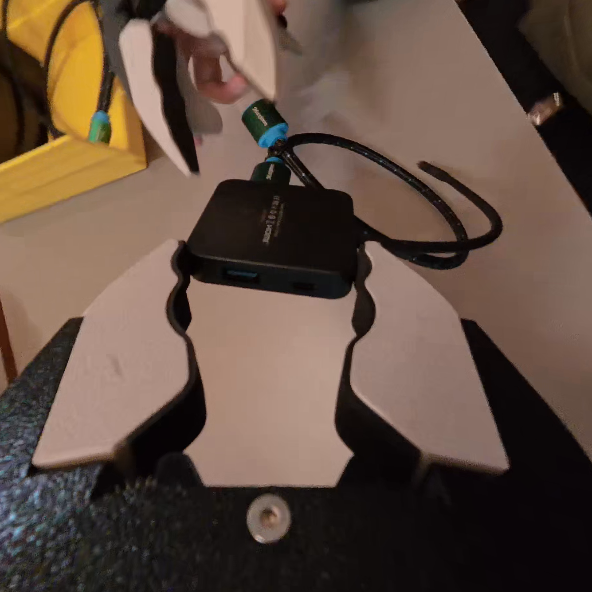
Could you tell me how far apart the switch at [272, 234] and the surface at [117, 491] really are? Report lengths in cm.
approximately 9.1 centimeters
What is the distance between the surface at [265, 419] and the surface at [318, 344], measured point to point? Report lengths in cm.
approximately 8.4 centimeters
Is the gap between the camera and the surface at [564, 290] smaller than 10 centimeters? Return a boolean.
false
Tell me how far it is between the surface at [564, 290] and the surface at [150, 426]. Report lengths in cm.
approximately 29.5 centimeters
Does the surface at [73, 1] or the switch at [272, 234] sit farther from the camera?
the surface at [73, 1]
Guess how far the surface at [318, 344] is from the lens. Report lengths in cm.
approximately 31.6 centimeters
